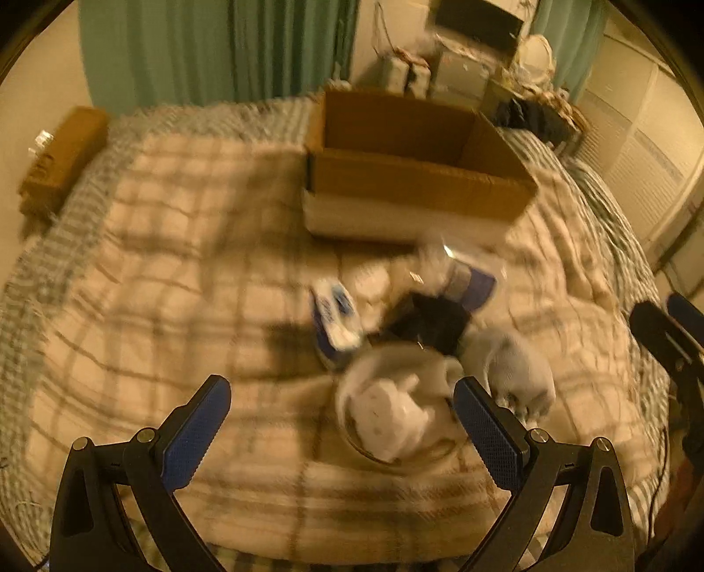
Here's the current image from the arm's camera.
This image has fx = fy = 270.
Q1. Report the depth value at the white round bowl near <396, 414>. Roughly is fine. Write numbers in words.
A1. one hundred thirty-five millimetres

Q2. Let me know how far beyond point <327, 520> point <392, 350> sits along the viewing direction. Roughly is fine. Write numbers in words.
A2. seventy-nine millimetres

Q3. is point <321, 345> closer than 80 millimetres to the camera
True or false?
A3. false

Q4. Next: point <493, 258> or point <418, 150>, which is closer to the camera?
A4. point <493, 258>

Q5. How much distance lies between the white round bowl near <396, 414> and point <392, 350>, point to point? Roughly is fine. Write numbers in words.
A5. forty-six millimetres

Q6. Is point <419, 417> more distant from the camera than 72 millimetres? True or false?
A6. true

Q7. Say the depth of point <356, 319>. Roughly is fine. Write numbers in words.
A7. one hundred sixty-nine millimetres

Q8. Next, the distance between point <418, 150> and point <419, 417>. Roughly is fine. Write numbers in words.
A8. three hundred forty-seven millimetres

